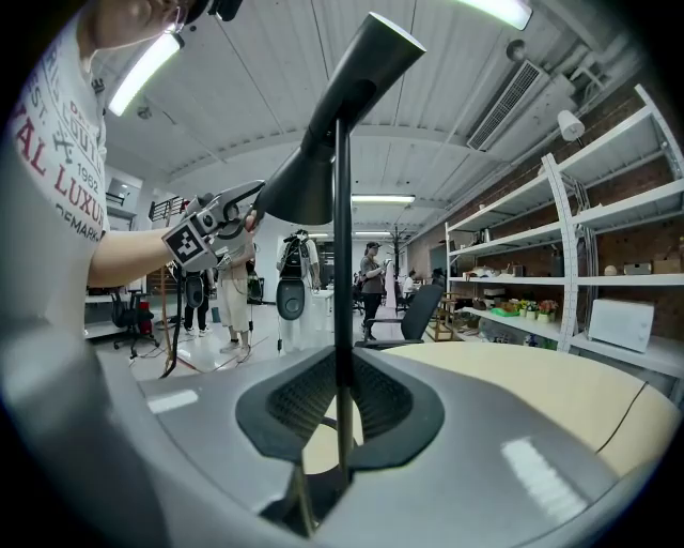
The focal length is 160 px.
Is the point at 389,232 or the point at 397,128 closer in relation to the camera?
the point at 397,128

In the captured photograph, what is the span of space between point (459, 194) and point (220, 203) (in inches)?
162.77

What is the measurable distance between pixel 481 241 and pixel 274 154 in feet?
10.320

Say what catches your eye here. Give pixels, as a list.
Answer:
- stem (342, 268)

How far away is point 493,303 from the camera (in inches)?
66.25

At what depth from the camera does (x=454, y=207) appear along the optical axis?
2886 mm

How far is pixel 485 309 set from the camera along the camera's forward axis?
1.597 metres

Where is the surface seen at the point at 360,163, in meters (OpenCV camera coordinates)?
(0.254, -1.765, 2.337)

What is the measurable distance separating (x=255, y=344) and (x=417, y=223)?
15.716 feet

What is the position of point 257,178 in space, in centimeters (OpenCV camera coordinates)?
(-168.2, -178.0, 260.3)

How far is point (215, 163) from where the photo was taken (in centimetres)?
175.1

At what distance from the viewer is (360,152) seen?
207.5 cm

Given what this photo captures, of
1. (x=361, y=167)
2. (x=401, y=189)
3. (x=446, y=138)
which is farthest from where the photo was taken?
(x=401, y=189)

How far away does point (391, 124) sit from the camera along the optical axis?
149.9 cm

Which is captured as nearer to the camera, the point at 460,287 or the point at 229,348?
the point at 229,348

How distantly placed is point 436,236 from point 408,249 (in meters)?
0.920

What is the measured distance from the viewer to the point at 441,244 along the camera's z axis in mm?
3175

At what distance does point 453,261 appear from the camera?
2.486 meters
